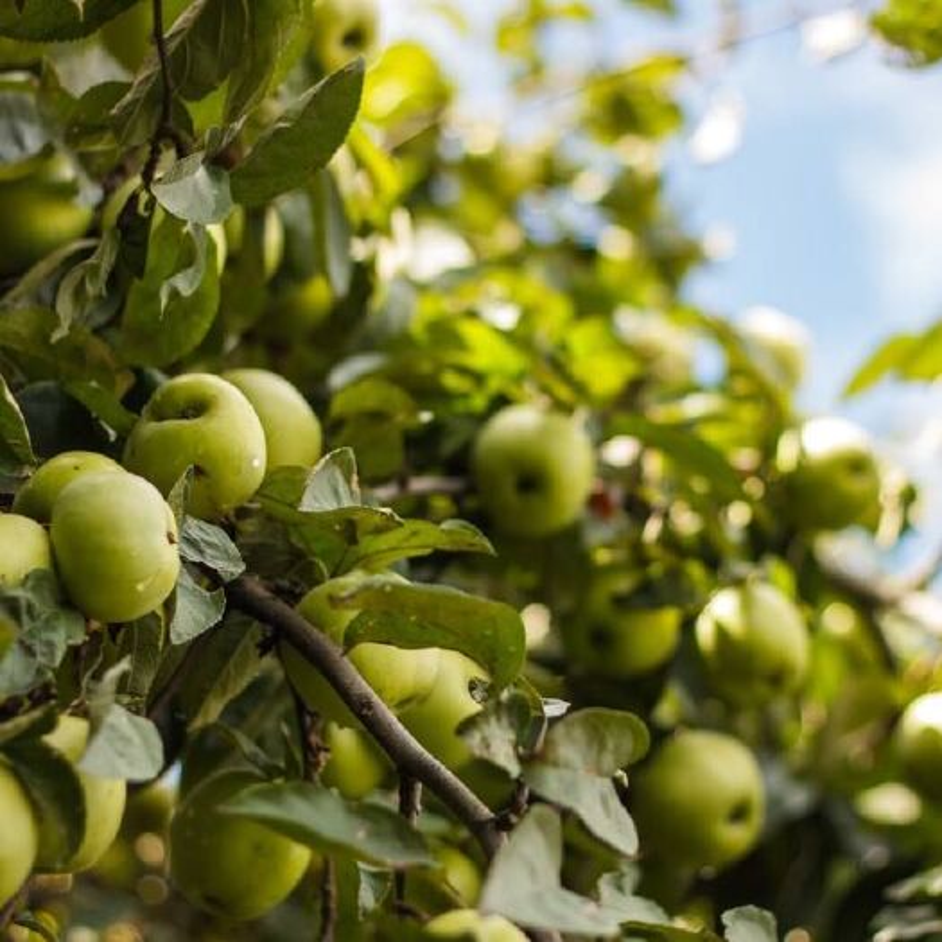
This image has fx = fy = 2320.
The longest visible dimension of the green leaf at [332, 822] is 8.2 cm.
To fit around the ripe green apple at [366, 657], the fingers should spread 6.8 cm.
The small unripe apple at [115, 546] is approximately 6.2 cm in width.
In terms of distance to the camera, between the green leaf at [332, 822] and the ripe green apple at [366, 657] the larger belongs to the ripe green apple.
